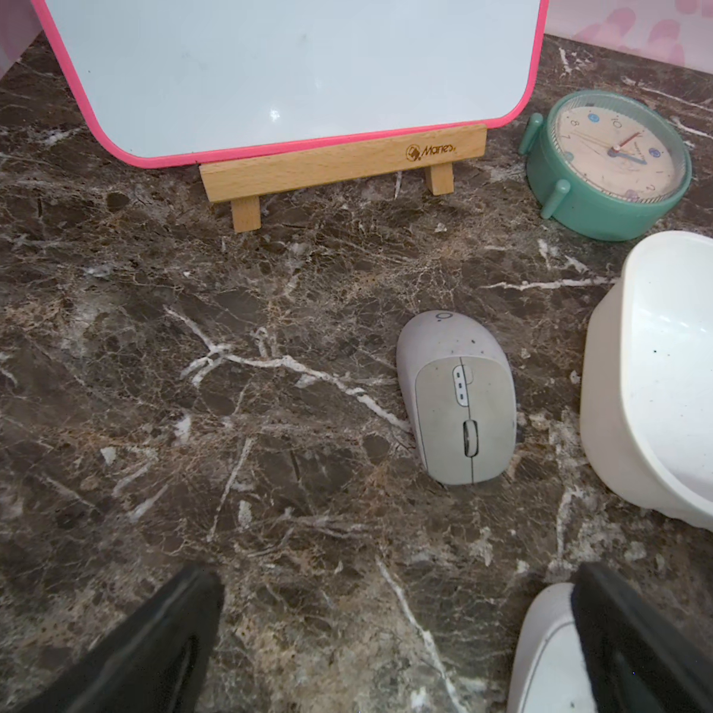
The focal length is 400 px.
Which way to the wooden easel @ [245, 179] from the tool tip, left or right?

left

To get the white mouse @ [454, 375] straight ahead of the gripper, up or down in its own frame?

down

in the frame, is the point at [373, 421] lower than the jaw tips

no

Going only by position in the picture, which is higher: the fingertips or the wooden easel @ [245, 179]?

the wooden easel @ [245, 179]

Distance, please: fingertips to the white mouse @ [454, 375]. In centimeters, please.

14.0 centimeters

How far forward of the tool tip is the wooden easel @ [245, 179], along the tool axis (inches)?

8.1 inches

